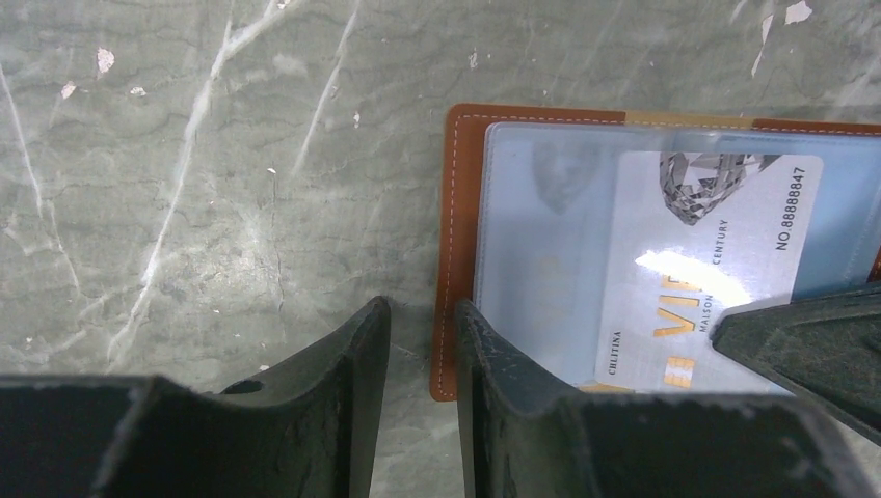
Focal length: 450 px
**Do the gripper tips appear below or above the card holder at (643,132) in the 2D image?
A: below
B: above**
A

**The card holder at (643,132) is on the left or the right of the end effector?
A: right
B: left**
A

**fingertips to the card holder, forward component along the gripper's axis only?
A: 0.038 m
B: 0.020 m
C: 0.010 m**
A

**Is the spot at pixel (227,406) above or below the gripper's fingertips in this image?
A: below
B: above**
A

